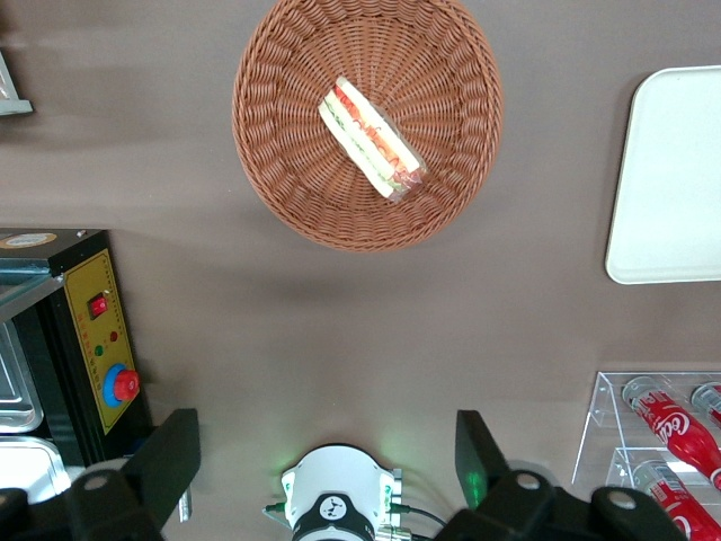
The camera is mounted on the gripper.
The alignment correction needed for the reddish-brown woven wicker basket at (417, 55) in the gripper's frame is 7.4 centimeters to the right and 24.0 centimeters up.
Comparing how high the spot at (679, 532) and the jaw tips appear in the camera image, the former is lower.
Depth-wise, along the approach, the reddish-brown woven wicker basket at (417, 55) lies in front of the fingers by 36.4 centimeters.
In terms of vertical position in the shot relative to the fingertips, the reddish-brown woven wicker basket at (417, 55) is further up.
